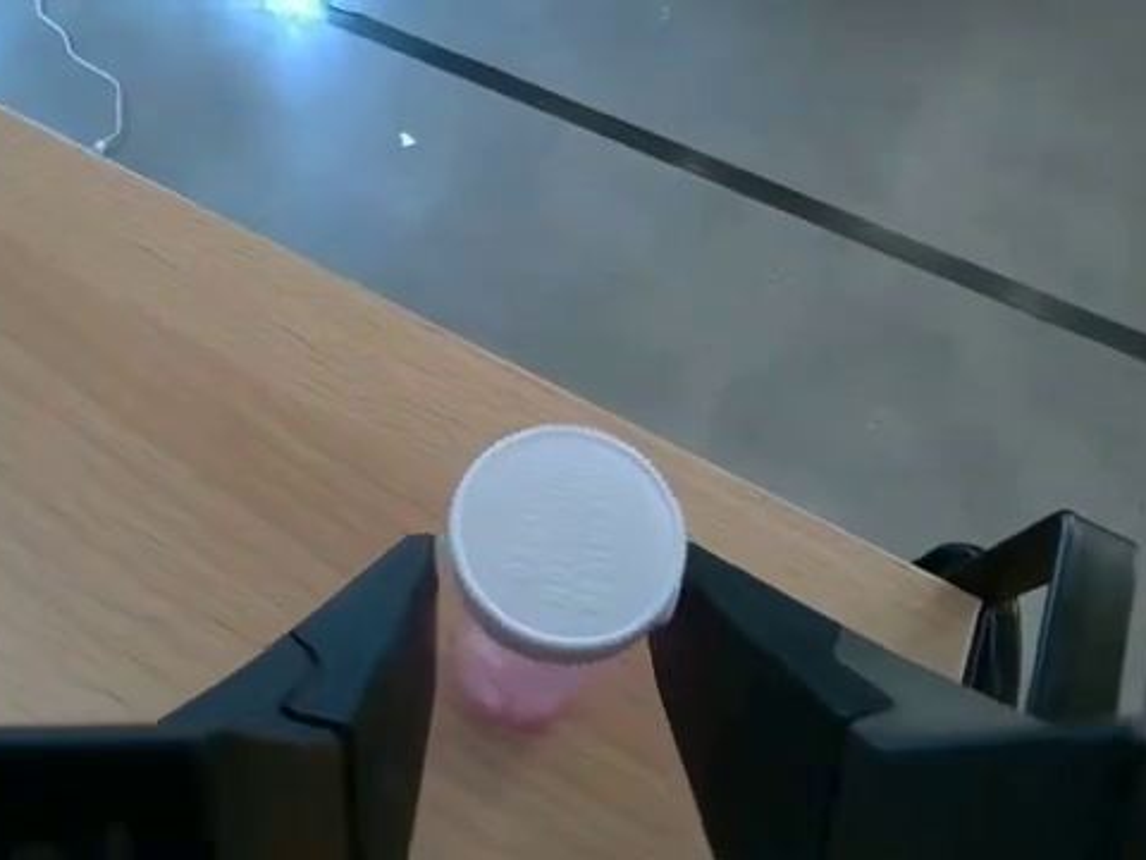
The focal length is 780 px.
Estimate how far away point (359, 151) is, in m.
1.623
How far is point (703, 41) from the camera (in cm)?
189.4
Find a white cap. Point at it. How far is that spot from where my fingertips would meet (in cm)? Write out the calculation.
Where the fingertips would meet: at (554, 563), depth ≈ 10.9 cm
White cap: at (567, 529), depth ≈ 8.6 cm
Forward = object depth - fingertip depth = 8.6 - 10.9 = -2.3 cm
Right of the fingertips ≈ -0.1 cm
Down from the fingertips ≈ -0.8 cm
Straight-line distance = √(forward² + right² + down²) = √((-2.3)² + (-0.1)² + (-0.8)²) = 2.4 cm
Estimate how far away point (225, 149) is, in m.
1.600
